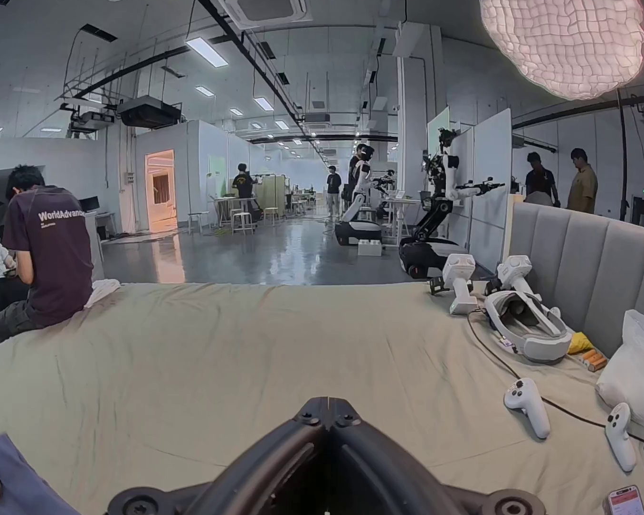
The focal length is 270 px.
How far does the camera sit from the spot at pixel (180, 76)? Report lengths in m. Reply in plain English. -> Around 5.47 m.
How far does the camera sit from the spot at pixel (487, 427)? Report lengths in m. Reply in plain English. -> Around 0.33 m.
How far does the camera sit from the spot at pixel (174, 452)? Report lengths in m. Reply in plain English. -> Around 0.30 m.
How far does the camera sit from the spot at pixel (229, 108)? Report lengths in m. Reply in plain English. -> Around 6.78 m.
